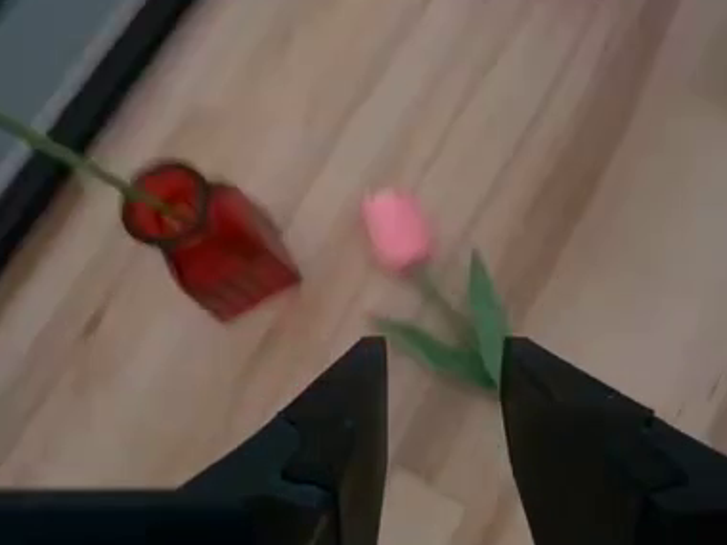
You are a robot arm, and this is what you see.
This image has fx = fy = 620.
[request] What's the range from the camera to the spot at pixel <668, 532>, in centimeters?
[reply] 5cm
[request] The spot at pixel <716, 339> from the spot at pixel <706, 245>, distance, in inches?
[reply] 2in
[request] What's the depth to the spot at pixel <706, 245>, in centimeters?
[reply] 34cm
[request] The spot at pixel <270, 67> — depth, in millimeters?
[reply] 391mm
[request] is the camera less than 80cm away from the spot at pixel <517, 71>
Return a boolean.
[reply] true
